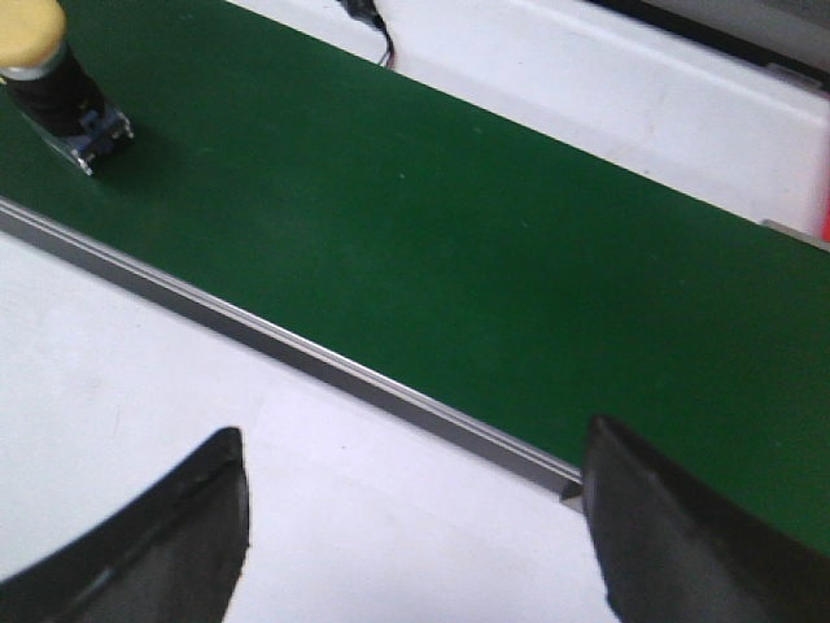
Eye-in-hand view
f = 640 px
[request] what's the in-plane offset to the yellow button at pixel x=33, y=25 from the tool tip's line
1. right: 137 mm, then up: 81 mm
2. left: 137 mm, then up: 81 mm
3. right: 137 mm, then down: 81 mm
4. left: 137 mm, then down: 81 mm
[reply] 2
[request] If the hand keeps moving straight where it points, how far until the fingertips are level with the yellow button at pixel x=33, y=25?
1. 146 mm
2. 35 mm
3. 297 mm
4. 72 mm
[reply] 1
